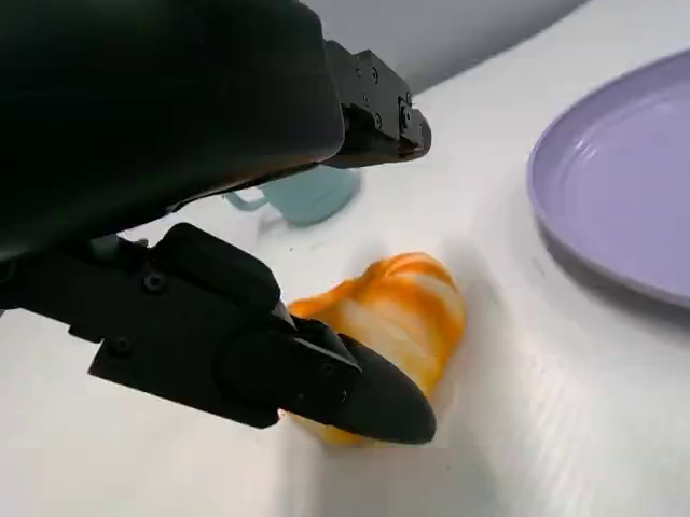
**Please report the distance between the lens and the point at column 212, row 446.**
9.1 inches

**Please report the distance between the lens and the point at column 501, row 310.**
8.0 inches

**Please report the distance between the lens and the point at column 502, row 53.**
15.3 inches

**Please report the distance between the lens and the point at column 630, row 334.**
6.6 inches

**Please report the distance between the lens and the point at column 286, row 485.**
7.6 inches

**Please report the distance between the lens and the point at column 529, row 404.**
6.5 inches

